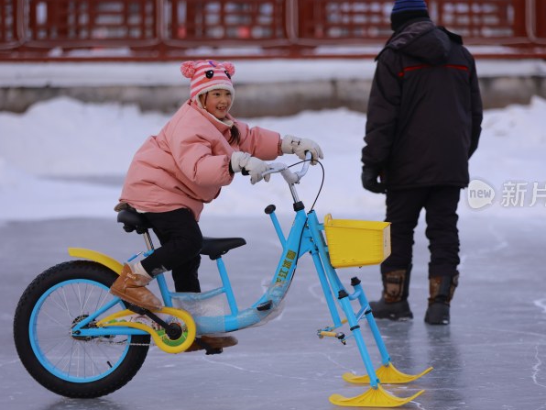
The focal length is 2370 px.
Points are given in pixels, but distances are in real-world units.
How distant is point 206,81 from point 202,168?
63cm

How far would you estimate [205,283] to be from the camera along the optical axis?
1768cm

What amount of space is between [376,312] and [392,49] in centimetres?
176

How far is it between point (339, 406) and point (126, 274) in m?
1.15

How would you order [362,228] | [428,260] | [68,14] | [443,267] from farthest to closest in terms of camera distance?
[68,14], [428,260], [443,267], [362,228]

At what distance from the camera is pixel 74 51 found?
4028cm

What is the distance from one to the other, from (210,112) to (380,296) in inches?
226

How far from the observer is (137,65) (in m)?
39.7

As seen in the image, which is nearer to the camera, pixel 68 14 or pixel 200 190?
pixel 200 190

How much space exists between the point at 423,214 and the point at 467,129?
11513mm

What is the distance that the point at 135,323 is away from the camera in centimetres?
1111

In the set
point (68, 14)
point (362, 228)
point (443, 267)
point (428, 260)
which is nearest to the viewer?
point (362, 228)

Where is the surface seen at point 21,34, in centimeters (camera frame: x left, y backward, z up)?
(417, -3938, 282)

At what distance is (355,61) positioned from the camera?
40.1 meters

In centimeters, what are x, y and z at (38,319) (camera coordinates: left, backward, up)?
(111, -1124, -54)

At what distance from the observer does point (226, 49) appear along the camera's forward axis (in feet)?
135

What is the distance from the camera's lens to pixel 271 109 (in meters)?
40.1

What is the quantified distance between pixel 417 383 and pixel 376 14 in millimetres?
29200

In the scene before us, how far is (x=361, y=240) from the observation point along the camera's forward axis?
1055 cm

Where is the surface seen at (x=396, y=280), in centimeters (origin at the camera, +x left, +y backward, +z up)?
(-78, -1494, -47)

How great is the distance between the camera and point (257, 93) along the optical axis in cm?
3986

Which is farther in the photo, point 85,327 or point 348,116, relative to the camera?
point 348,116

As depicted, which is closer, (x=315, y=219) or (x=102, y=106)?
(x=315, y=219)
